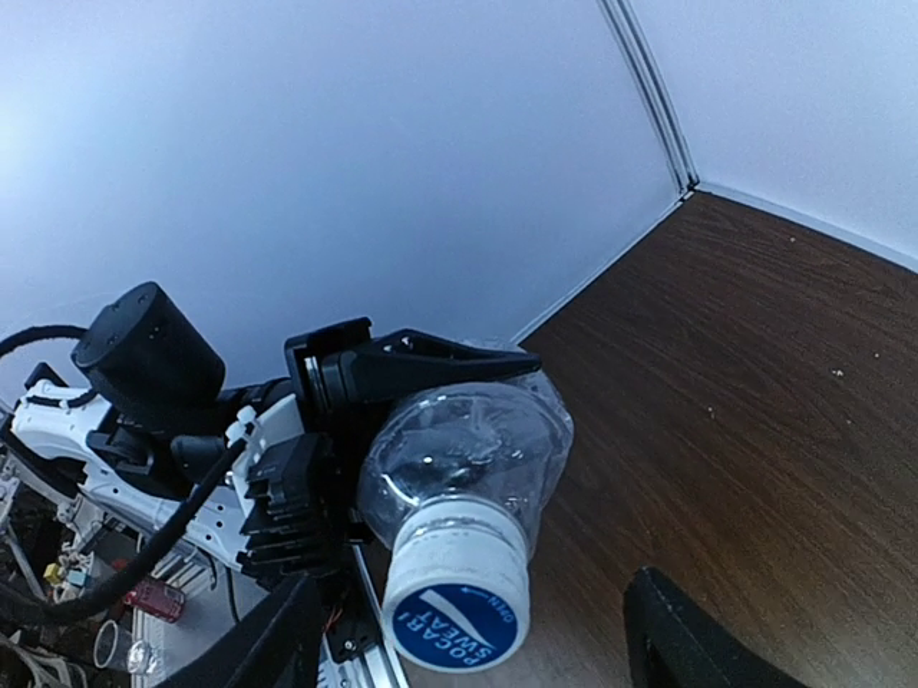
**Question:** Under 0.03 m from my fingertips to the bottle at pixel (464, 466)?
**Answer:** No.

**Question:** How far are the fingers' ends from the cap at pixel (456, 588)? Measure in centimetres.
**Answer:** 1.4

